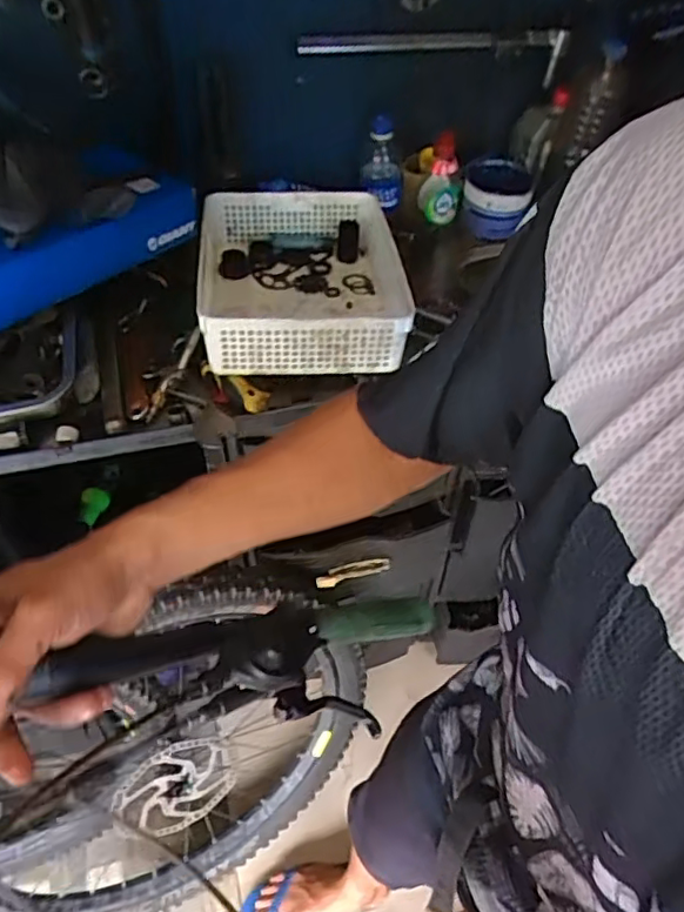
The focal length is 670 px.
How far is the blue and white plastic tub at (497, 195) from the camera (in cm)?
103.9
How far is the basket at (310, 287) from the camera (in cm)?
89.3
